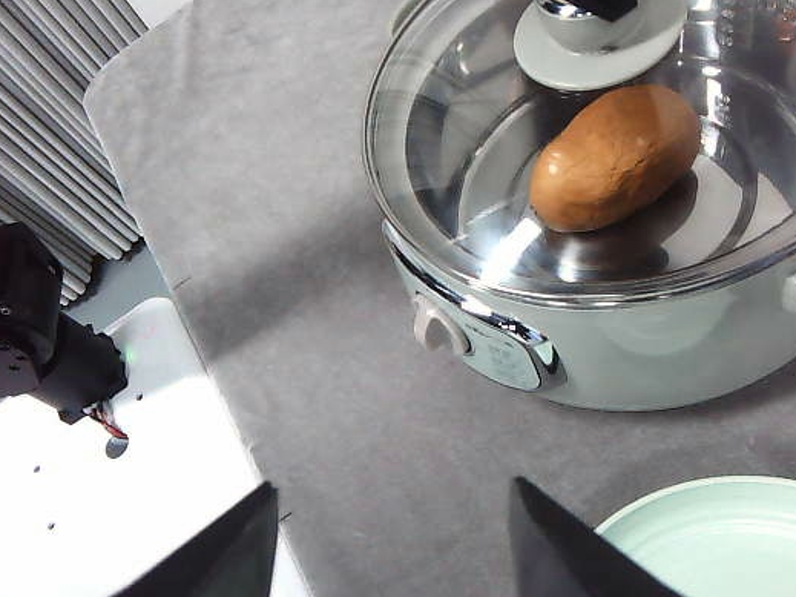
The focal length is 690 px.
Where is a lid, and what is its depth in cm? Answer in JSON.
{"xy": [457, 128], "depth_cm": 41.7}
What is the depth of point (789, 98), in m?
0.348
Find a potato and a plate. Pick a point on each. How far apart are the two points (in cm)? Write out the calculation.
Potato: at (628, 146), depth ≈ 34.4 cm
Plate: at (767, 553), depth ≈ 32.8 cm
Offset in the image plane ≈ 20.5 cm
Depth offset = 34.4 − 32.8 = 1.6 cm
Straight-line distance = √(offset in the image plane² + depth offset²) = √(20.5² + 1.6²) = 20.6 cm
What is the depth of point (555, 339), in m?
0.306
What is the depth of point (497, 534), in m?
0.382
